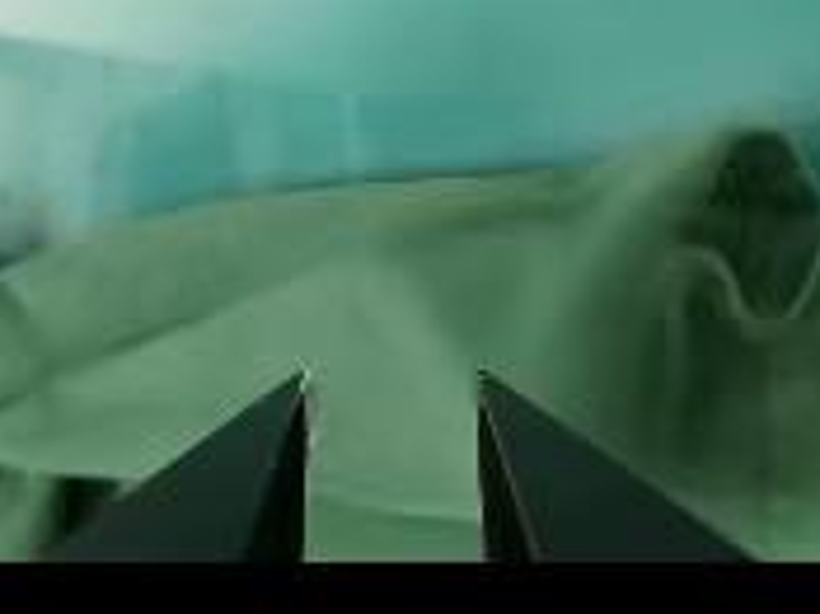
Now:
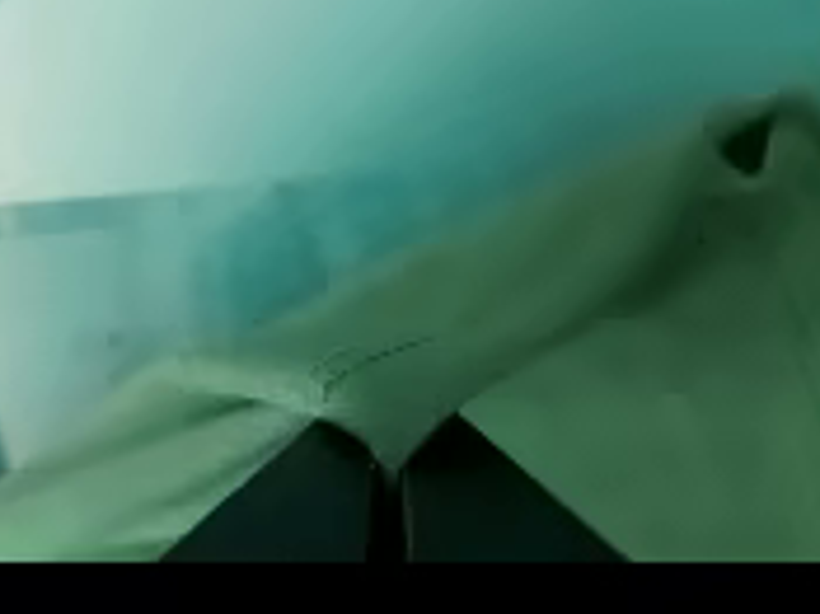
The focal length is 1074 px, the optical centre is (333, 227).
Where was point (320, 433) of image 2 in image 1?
on the gripper
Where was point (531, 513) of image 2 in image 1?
on the gripper
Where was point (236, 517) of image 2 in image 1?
on the gripper
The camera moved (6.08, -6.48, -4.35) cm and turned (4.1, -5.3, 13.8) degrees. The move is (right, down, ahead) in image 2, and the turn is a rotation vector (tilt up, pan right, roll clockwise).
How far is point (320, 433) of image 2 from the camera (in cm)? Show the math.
Match in image 1: it moves with the camera, so can't triangulate
Depth ≈ 14.2 cm
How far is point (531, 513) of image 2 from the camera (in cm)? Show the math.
Match in image 1: it moves with the camera, so can't triangulate
Depth ≈ 11.6 cm
